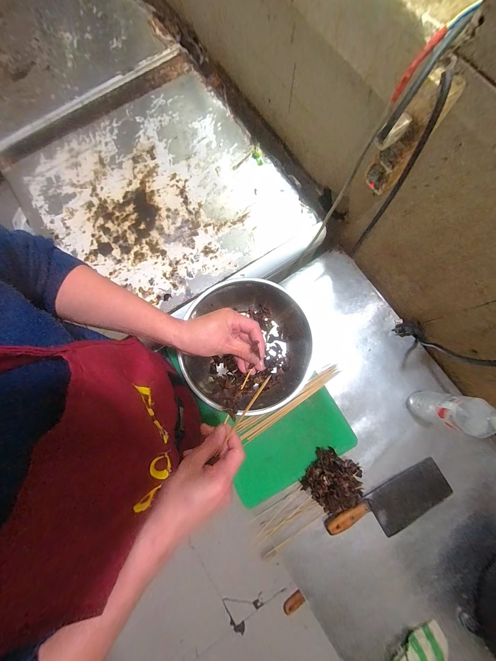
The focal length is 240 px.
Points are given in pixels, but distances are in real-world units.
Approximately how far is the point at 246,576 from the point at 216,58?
91.76 inches

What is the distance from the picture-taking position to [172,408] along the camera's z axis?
0.36 m

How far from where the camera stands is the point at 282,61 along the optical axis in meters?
0.55

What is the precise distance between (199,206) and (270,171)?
0.22m

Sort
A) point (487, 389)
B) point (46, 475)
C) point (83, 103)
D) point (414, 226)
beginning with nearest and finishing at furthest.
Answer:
1. point (46, 475)
2. point (414, 226)
3. point (487, 389)
4. point (83, 103)

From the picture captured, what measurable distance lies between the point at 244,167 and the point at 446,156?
0.49 m

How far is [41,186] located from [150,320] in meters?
0.70

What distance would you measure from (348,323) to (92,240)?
2.441ft

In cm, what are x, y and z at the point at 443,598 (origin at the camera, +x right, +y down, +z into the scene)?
(44.7, 61.0, 54.4)

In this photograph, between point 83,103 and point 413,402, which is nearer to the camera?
point 413,402

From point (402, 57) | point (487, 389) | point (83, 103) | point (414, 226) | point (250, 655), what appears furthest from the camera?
point (250, 655)

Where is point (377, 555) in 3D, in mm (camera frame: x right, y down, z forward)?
(308, 535, 567)

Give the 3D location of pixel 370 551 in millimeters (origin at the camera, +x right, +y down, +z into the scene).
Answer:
(291, 528, 570)

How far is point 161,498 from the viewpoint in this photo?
27.8 cm

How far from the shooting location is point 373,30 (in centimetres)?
35.1

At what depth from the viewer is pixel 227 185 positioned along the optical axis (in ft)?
2.19

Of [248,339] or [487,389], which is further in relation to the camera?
[487,389]

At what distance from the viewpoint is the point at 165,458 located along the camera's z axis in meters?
0.28

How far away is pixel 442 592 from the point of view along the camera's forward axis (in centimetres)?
54.4

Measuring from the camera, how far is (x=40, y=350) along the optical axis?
0.18 metres

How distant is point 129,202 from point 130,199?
0.01 metres

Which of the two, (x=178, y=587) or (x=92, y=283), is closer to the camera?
(x=92, y=283)

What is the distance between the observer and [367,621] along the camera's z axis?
22.12 inches
